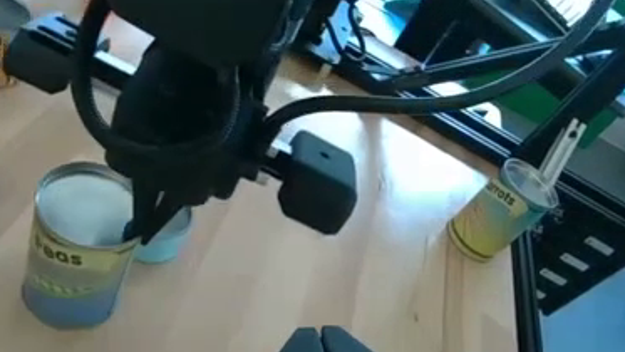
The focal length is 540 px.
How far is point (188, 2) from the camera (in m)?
0.17
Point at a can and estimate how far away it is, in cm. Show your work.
Pixel: (81, 252)
Opposite edges: (30, 239), (133, 254)
Size in pixels = sqrt((133 - 30)**2 + (254 - 239)**2) = 104 px
True size ~ 6.0 cm
Distance from the camera = focal length * true size / size in pixels = 540 * 6.0 / 104 = 31.2 cm
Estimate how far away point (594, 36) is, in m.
0.64
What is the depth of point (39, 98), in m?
0.50
